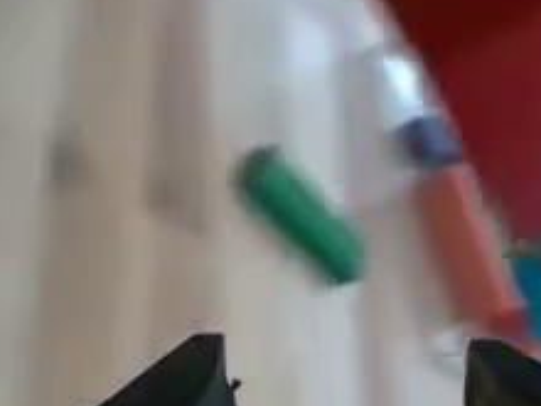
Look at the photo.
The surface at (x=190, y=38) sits 376 mm from the camera.
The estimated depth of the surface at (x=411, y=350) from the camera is 417 mm.
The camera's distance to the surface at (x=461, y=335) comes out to 463 mm.
